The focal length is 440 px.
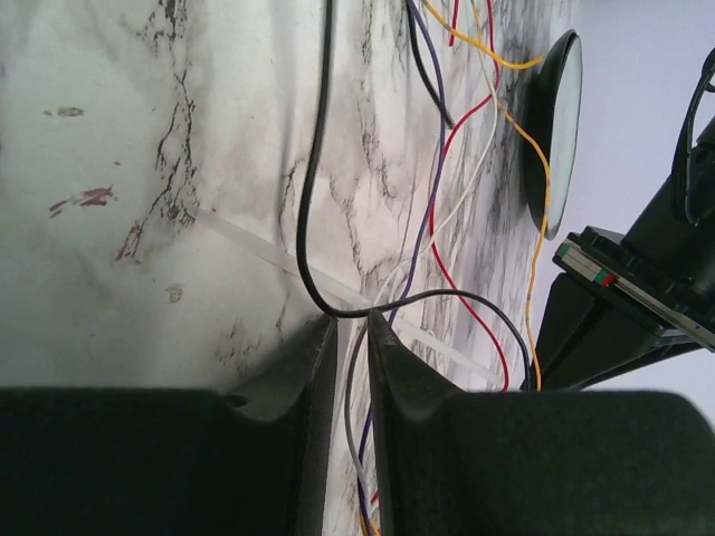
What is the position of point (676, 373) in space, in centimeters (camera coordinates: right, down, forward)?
(40.3, 13.1, 55.2)

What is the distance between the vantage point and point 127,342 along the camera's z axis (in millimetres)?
88

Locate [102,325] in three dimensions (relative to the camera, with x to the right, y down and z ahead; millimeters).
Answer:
(-49, 11, 83)

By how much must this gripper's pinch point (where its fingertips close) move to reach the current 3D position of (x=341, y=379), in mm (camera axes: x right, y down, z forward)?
(-1, 23, 16)

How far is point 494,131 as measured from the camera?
0.31 m

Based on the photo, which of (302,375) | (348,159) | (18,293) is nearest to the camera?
(18,293)

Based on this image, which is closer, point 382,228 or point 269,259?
point 269,259

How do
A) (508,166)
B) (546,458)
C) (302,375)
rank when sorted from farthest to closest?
(508,166) > (302,375) > (546,458)

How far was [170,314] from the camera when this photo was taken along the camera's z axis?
96 mm

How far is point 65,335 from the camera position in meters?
0.08

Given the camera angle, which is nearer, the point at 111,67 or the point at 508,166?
the point at 111,67

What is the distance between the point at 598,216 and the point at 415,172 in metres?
0.53

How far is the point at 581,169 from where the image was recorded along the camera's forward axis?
64.6 cm

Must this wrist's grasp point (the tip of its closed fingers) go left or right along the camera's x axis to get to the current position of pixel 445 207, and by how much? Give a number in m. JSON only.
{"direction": "right", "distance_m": 0.053}

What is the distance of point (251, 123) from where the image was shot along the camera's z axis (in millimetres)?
110

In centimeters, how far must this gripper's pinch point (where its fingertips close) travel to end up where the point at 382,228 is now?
4.9

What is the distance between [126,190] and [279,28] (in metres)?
0.06

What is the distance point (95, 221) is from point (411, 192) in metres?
0.14

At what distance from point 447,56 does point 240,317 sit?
173mm

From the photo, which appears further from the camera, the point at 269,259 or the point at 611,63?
the point at 611,63

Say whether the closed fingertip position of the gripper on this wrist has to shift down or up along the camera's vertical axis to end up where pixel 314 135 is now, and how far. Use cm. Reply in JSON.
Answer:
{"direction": "up", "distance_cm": 5.9}

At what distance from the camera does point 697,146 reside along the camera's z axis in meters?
0.20

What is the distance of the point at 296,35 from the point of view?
0.12m

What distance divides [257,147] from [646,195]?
65.0cm

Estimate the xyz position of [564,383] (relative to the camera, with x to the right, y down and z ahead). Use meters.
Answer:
(0.104, 0.058, 0.222)

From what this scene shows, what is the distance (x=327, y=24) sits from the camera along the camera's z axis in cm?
13.1
